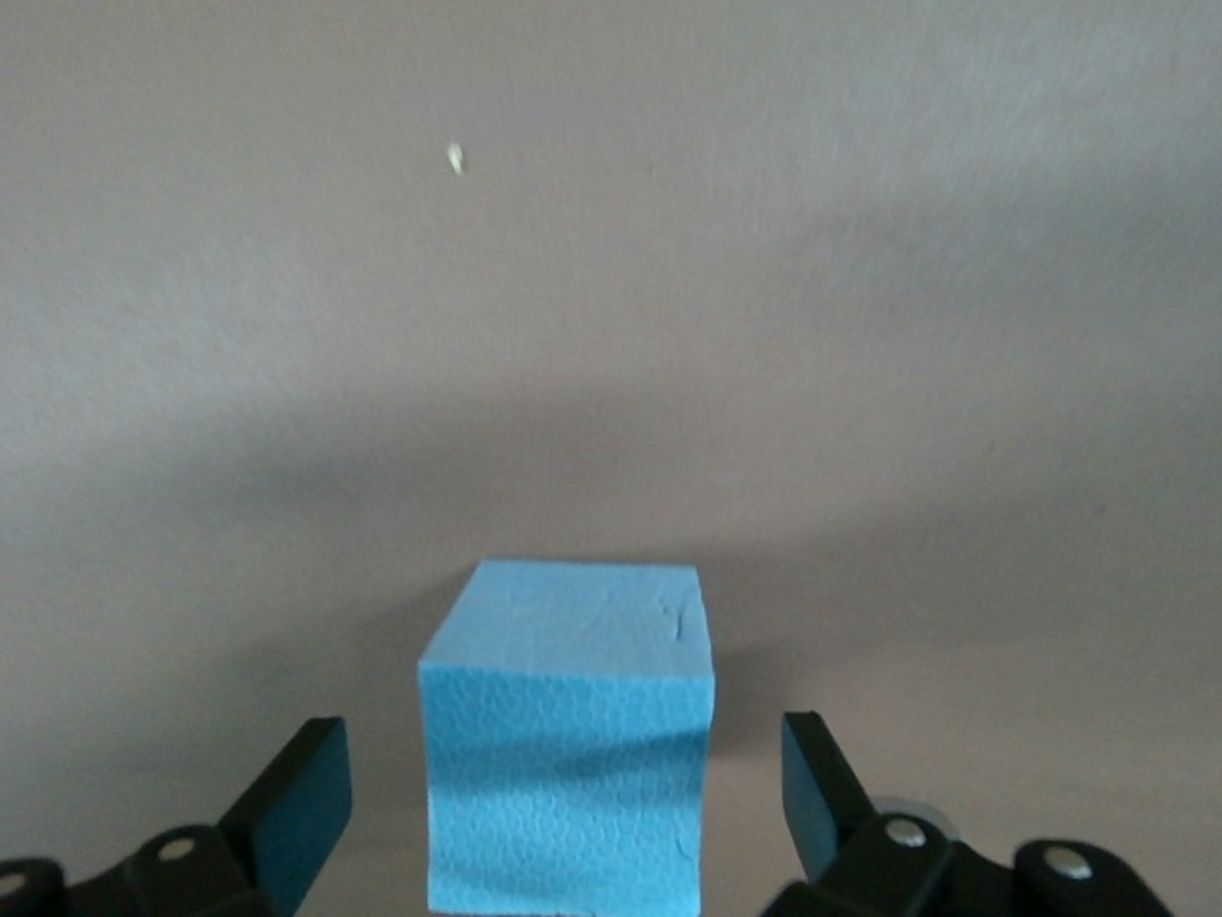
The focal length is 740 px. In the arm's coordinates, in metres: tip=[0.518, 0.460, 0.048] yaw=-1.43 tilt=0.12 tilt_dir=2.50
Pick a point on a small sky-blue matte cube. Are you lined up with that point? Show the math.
Small sky-blue matte cube: at (568, 755)
Spot straight below the gripper: (567, 730)
Gap right in the image ~ 0.003 m
Gap up in the image ~ 0.007 m, ignoring height (the point only appears below the landing spot because of the viewpoint)
Image right, in the arm's axes = (cos(yaw), sin(yaw)) = (cos(-1.43), sin(-1.43)) = (0.140, -0.990)
Image up, in the arm's axes = (-sin(yaw), cos(yaw)) = (0.990, 0.140)
Move = gap right * image right + gap up * image up = 0.003 * (0.140, -0.990) + 0.007 * (0.990, 0.140) = (0.007, -0.002) m
Goal = tip + move = (0.518, 0.460) + (0.007, -0.002) = (0.525, 0.458) m
Length of the move = sqrt(0.007**2 + (-0.002)**2) = 0.007 m
Lined up (within 0.02 m)? 0.007 < 0.02, so yes
